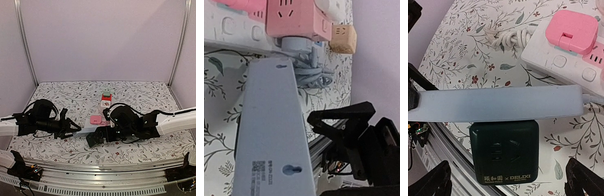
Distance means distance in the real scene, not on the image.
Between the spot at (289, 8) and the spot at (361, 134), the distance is 16.9 cm.
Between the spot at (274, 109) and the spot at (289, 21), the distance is 11.7 cm.
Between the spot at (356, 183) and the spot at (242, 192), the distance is 84.3 cm.
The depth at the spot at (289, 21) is 20.9 cm.
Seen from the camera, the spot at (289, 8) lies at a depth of 20.8 cm.
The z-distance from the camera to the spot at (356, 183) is 82.0 cm.
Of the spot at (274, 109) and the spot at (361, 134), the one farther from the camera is the spot at (361, 134).
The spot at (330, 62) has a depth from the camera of 50.9 cm.
